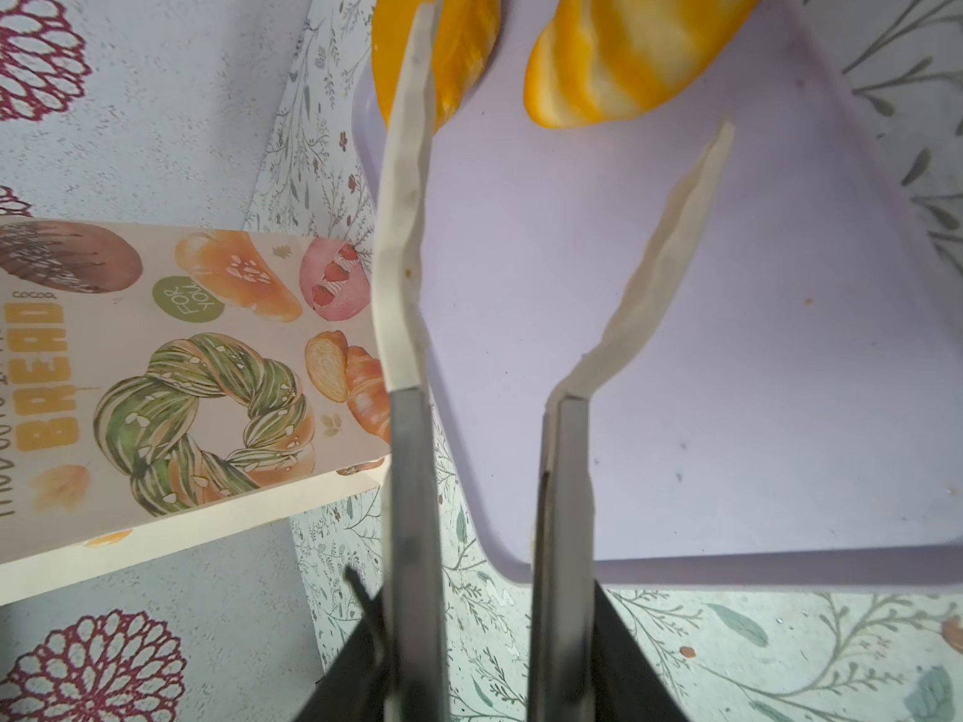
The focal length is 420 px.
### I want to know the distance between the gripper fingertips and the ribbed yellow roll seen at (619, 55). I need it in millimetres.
174 mm

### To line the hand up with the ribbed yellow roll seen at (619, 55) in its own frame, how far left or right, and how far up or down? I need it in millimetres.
right by 49 mm / up by 113 mm

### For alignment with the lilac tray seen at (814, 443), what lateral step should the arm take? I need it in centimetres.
right by 12.4 cm

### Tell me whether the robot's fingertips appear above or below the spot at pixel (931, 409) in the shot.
below

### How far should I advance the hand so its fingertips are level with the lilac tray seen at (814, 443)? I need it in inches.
2.6 in

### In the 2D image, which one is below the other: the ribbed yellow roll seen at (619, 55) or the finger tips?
the finger tips

